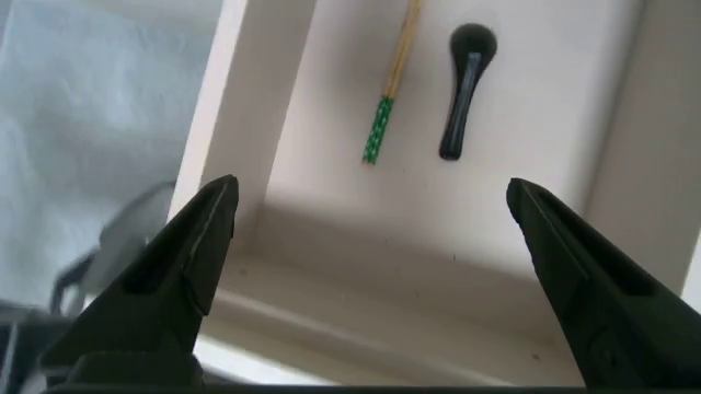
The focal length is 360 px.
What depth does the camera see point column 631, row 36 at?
Point column 631, row 36 sits about 33.2 centimetres away.
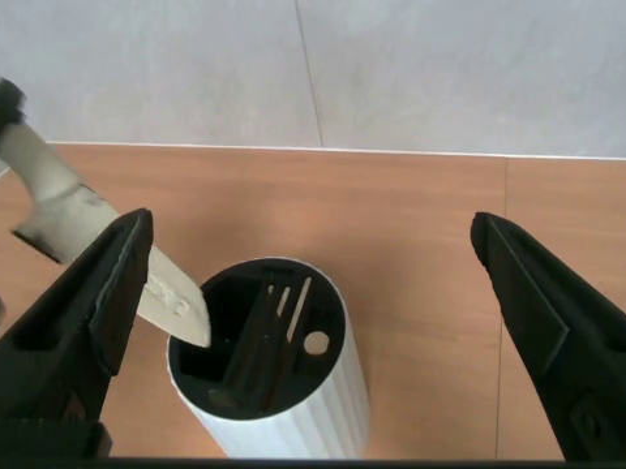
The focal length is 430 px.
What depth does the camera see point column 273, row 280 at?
Point column 273, row 280 sits about 38.6 centimetres away.
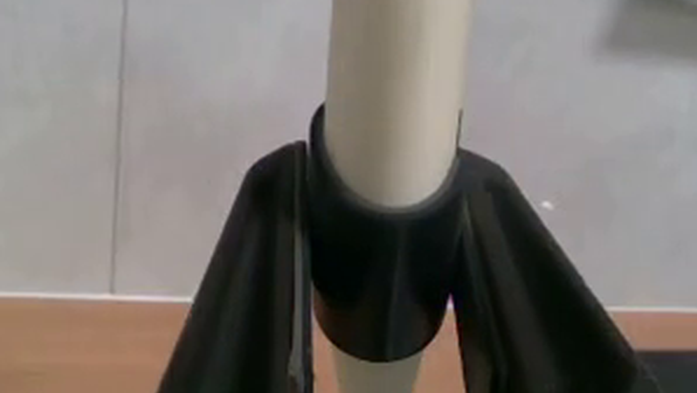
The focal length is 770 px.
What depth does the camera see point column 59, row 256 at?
Point column 59, row 256 sits about 73.2 centimetres away.
